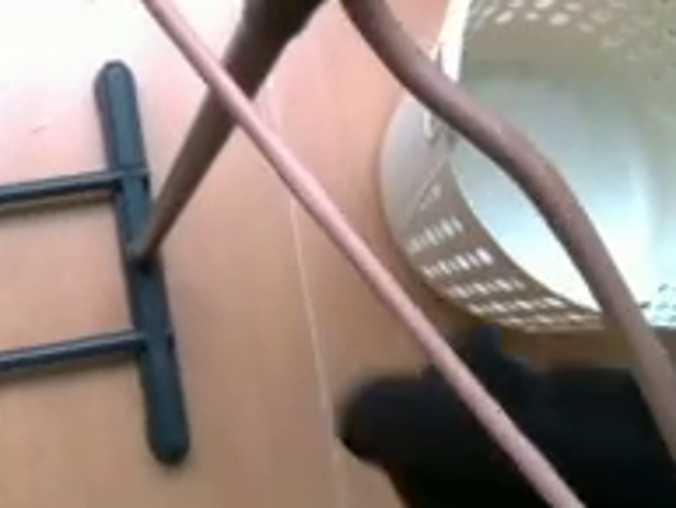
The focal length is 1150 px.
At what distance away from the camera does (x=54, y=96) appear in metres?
1.194

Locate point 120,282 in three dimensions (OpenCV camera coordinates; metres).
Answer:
(-0.227, 0.028, 1.173)

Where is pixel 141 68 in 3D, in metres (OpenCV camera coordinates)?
(-0.215, -0.204, 1.222)

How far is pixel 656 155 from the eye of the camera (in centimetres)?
134.6

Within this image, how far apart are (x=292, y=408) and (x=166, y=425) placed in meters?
0.139

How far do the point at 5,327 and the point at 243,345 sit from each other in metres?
0.247

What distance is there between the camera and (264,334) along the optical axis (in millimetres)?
1211

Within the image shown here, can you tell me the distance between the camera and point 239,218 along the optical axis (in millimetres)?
1223

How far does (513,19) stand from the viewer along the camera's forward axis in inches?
50.37

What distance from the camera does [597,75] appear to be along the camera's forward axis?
1.346 metres

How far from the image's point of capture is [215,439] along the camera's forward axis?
3.876 feet

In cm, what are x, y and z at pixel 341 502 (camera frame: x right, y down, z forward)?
(0.1, 25.6, 120.6)

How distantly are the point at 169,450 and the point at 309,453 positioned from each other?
0.151 meters

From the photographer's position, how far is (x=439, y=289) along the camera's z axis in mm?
1227

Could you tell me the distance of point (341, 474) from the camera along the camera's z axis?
1210 mm
